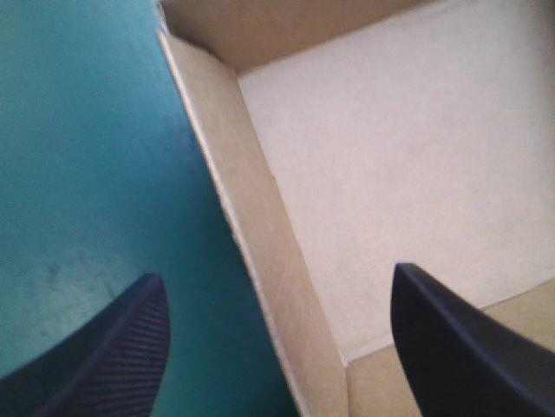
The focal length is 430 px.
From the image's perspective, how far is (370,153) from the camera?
0.26 metres

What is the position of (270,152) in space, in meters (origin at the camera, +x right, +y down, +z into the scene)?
(-0.002, -0.021, 0.257)

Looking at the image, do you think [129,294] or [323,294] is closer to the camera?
[129,294]

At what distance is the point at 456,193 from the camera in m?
0.27

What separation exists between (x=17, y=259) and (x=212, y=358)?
0.13 metres

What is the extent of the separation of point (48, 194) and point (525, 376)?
0.24 metres

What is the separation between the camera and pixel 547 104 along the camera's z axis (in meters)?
0.27

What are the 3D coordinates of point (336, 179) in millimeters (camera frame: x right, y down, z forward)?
(38, -5, 262)

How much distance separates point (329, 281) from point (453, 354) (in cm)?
18.4

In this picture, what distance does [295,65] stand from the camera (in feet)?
0.84

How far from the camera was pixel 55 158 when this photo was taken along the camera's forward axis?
0.24 metres

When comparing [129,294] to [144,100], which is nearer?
[129,294]

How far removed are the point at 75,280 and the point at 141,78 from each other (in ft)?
0.40

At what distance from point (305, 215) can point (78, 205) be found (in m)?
0.13

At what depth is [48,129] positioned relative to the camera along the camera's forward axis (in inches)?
9.55

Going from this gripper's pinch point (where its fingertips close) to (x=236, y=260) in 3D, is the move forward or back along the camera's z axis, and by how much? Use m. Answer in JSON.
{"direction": "forward", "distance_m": 0.139}

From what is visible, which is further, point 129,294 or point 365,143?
point 365,143

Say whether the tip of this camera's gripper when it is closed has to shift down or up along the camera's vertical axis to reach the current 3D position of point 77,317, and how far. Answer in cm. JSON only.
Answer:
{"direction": "down", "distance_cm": 4.5}

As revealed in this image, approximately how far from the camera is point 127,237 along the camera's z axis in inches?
9.89

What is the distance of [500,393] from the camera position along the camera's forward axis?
0.07 m

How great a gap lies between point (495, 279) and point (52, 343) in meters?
0.27

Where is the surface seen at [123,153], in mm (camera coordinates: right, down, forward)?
(-87, -19, 248)

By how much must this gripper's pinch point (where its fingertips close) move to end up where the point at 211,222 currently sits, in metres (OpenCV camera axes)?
(-0.039, -0.010, 0.136)

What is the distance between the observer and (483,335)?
0.08m

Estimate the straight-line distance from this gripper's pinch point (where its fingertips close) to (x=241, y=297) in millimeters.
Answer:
147
